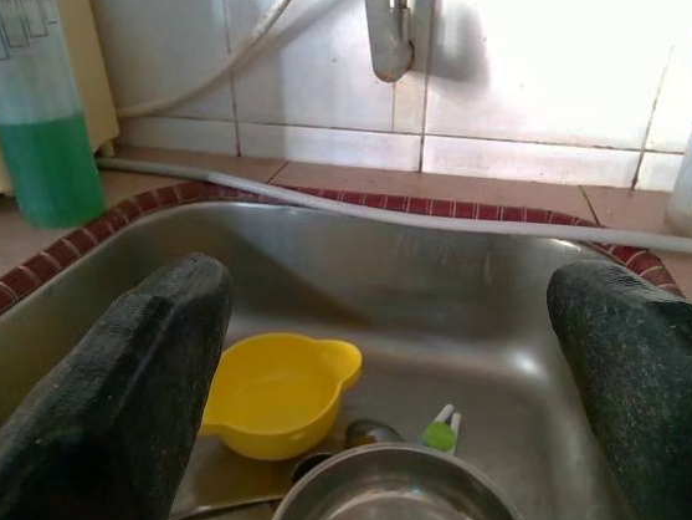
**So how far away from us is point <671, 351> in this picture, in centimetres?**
about 6.7 centimetres

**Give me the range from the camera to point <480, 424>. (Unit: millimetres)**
about 413 millimetres

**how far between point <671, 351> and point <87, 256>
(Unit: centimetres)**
about 39.0 centimetres

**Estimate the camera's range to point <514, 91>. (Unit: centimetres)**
about 43.6 centimetres

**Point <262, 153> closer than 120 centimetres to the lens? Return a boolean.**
true

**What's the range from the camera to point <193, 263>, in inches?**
about 3.6 inches

